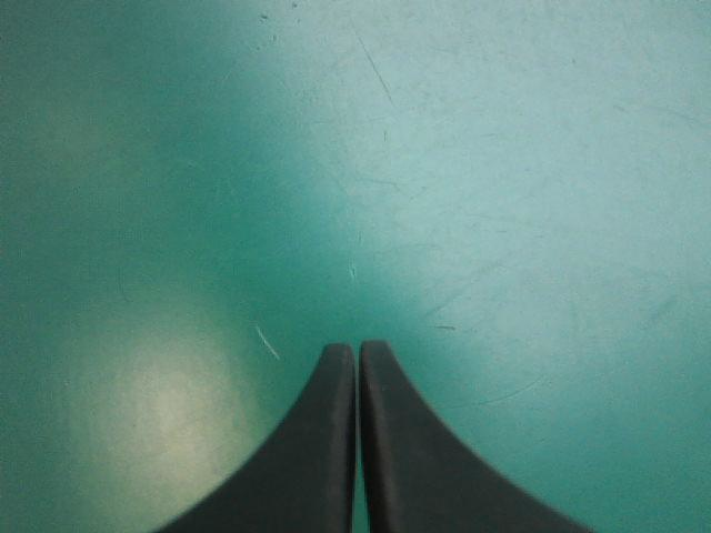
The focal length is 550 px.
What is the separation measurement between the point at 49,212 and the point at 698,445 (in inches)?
12.97

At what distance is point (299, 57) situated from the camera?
0.933ft

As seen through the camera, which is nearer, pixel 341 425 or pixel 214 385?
pixel 341 425

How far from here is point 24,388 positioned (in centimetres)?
27.2

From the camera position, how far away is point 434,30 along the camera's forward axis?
0.282 meters

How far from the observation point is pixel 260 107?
0.282 metres

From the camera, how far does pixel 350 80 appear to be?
281 mm

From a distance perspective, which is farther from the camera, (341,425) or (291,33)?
(291,33)

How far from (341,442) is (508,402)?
200 mm

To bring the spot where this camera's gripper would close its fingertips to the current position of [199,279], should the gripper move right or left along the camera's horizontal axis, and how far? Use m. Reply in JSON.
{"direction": "left", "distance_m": 0.077}

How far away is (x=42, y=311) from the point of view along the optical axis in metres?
0.276

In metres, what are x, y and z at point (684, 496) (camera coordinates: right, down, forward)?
(0.150, 0.116, 0.249)

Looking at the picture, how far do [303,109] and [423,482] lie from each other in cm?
23.6

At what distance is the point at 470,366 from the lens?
262 mm

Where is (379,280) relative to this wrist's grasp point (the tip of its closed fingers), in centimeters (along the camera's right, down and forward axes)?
(1.2, -1.1, 14.9)

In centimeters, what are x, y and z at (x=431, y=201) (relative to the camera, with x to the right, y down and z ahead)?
(4.0, -1.9, 27.2)

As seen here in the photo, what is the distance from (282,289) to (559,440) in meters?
0.147

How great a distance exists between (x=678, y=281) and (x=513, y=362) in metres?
0.086

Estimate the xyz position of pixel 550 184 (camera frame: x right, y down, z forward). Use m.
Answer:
(0.097, -0.027, 0.269)

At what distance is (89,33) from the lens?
0.289 meters

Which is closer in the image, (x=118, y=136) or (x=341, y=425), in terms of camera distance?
(x=341, y=425)

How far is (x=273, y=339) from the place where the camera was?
0.269 m

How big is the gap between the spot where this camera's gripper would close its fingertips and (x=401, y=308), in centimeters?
14.8

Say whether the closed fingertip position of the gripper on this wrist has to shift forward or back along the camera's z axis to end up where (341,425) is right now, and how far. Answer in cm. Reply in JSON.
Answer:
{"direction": "back", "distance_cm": 3.6}
